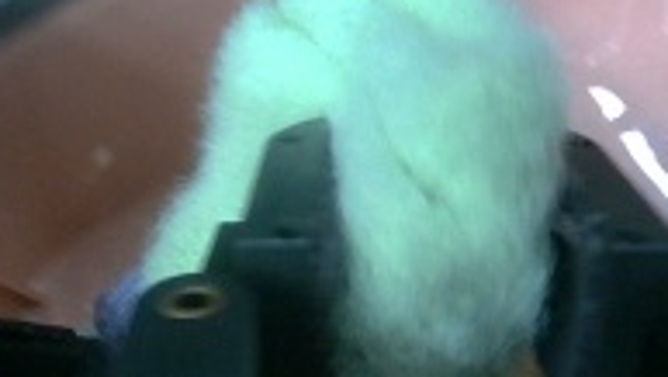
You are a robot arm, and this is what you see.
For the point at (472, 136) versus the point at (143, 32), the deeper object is the point at (143, 32).
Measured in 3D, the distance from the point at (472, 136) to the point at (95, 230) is 6.9 inches.
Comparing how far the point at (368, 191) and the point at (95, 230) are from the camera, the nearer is the point at (368, 191).
